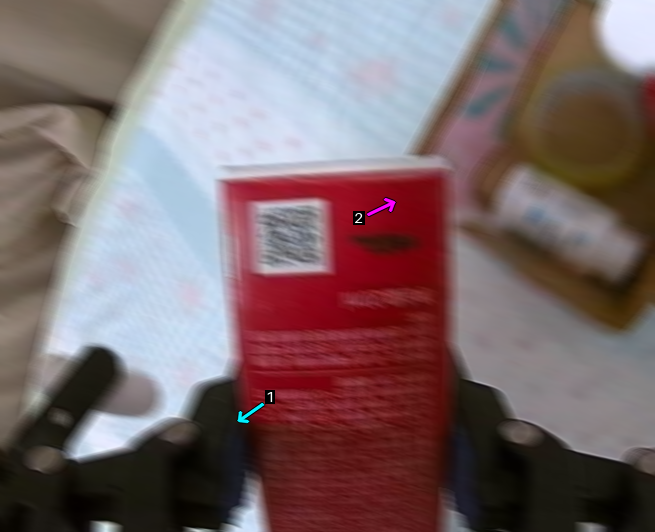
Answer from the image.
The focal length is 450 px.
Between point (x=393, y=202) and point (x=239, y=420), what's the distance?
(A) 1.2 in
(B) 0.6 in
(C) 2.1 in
C

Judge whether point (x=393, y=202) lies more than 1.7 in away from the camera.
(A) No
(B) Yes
B

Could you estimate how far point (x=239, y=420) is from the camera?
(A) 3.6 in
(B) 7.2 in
A

